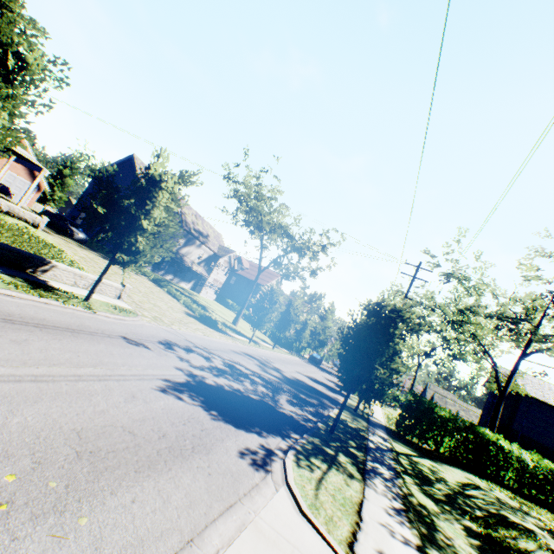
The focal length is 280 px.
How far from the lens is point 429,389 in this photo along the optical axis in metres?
65.6

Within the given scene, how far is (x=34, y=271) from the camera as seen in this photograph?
11648 mm

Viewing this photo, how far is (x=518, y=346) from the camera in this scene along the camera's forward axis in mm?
19297

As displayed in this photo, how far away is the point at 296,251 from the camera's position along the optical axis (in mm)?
36750

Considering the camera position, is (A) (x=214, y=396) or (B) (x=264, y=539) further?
(A) (x=214, y=396)

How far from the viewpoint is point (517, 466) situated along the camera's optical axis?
1725cm

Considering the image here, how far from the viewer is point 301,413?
12.3 metres

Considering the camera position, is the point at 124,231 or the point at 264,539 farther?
the point at 124,231

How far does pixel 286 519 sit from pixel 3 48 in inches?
493

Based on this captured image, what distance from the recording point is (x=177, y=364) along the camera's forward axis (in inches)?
392

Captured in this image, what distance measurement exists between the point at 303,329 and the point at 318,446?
30717 mm

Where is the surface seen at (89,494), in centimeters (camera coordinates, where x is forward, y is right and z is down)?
(342, -232, 269)

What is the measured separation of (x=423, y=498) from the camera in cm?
962

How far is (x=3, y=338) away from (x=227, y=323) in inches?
1068

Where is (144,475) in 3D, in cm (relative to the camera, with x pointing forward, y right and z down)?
(417, -199, 299)

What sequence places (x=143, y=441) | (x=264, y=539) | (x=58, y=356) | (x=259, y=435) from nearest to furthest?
(x=264, y=539) < (x=143, y=441) < (x=58, y=356) < (x=259, y=435)

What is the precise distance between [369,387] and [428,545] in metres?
4.38

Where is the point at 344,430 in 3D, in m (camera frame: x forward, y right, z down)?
(12.73, 3.12, 7.06)

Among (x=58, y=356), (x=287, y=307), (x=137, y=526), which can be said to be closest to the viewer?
(x=137, y=526)

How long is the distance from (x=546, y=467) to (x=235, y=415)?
21024 millimetres

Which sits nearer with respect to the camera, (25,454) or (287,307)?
(25,454)

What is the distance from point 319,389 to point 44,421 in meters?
20.4

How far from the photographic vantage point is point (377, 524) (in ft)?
20.0
